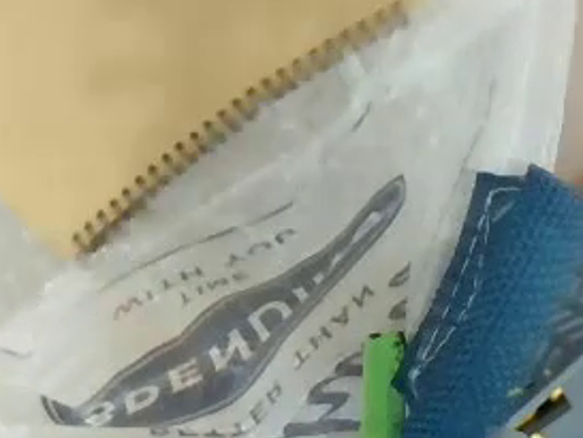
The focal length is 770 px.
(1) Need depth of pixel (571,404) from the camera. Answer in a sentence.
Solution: It's 41.1 cm away.
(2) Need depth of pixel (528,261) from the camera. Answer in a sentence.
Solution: It's 8.7 cm away.
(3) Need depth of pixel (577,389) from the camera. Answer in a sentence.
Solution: It's 41.8 cm away.
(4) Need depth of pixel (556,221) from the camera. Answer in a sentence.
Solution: It's 8.5 cm away.
